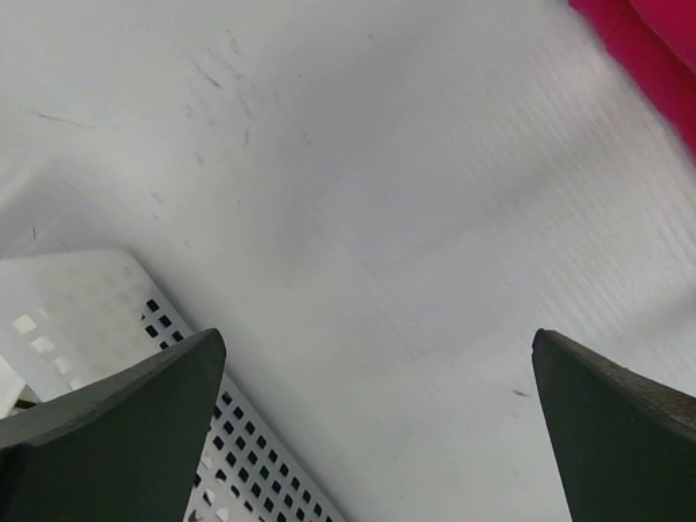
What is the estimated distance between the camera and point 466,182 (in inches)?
8.63

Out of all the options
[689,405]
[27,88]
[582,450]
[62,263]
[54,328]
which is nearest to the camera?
[689,405]

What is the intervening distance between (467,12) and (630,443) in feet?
0.540

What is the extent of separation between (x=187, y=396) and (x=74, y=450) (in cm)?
4.4

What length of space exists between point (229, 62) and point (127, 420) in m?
0.183

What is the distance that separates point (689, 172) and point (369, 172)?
0.412 feet

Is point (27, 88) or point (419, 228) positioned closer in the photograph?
point (419, 228)

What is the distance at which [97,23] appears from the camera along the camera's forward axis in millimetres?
253

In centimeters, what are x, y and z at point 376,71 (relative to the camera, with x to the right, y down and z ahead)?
(1.2, -7.6, 21.6)

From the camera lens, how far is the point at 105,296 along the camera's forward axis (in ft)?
0.839

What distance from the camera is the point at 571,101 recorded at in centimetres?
19.4

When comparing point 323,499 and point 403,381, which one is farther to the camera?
point 323,499

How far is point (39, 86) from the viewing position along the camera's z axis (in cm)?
28.0

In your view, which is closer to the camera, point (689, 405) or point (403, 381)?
point (689, 405)

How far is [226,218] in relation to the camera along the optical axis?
0.883 ft

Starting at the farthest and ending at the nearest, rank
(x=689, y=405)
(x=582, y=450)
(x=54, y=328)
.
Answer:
(x=54, y=328), (x=582, y=450), (x=689, y=405)

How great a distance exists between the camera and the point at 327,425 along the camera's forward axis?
299 mm

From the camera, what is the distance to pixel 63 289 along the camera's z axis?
236mm

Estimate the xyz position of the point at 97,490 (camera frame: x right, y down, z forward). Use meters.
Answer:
(-0.041, 0.037, 0.086)

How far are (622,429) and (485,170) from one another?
14.2 centimetres

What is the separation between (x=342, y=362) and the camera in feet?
0.913

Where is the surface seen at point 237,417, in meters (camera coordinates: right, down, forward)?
(-0.059, 0.085, 0.286)

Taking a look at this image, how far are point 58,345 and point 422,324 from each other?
156 mm
